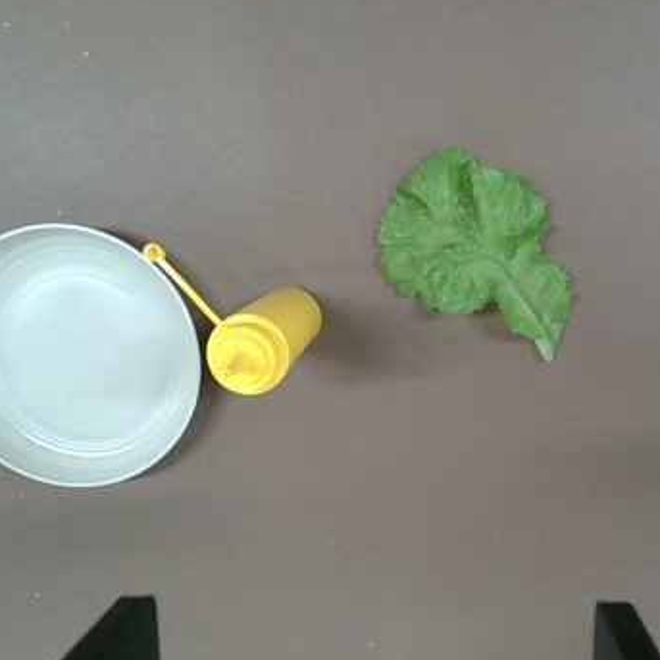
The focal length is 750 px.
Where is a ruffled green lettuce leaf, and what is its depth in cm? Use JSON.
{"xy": [474, 245], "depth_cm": 53.8}
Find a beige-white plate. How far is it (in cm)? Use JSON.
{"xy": [70, 355], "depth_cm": 56.1}
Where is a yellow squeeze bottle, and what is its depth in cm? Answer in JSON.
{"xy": [264, 341], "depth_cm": 41.2}
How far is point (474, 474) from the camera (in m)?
0.579
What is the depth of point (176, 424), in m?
0.556
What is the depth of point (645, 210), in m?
0.541
